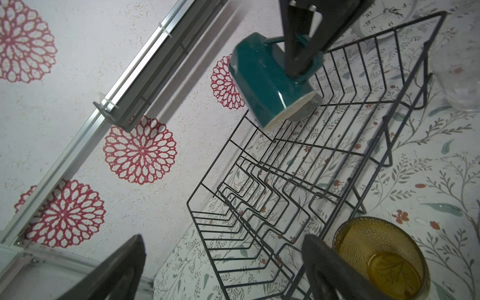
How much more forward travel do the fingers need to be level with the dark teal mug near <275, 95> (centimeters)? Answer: 12.8 centimeters
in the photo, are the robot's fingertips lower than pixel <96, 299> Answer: no
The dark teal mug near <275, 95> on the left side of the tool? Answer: no
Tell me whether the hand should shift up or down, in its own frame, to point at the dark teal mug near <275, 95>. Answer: up
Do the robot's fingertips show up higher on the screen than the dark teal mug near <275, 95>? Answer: no
